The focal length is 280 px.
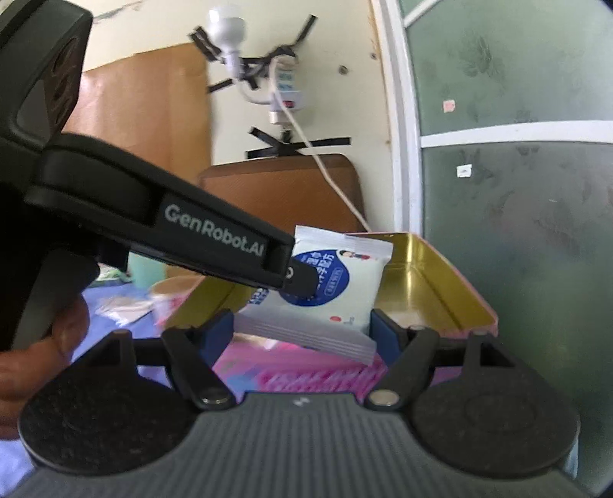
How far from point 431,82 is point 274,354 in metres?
0.525

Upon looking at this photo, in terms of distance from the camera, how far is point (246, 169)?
576mm

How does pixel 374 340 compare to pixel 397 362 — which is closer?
pixel 397 362

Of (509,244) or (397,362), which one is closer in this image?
(397,362)

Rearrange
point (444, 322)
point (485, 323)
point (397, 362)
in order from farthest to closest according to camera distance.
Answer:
1. point (444, 322)
2. point (485, 323)
3. point (397, 362)

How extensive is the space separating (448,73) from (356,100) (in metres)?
0.252

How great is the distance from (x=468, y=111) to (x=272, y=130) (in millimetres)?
395

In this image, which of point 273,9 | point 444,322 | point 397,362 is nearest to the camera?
point 397,362

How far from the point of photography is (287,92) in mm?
500

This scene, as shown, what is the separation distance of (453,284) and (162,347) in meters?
0.321

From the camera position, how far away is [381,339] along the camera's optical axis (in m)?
0.112

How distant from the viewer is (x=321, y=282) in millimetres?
146

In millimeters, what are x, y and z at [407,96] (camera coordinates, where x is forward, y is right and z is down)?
(509, 227, -313)

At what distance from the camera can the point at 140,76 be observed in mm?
498

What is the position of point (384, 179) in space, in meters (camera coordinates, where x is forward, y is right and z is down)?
(0.641, 0.202, -0.156)

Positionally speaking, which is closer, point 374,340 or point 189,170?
point 374,340

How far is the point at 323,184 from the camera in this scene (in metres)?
0.592

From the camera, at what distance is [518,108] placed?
25.5cm

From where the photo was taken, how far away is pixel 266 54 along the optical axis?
0.541 m

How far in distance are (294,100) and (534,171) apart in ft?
1.448

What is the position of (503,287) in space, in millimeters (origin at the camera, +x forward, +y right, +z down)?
(341, 303, 61)

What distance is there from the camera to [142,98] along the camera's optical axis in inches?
20.19

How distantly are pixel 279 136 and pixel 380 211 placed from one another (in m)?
0.288
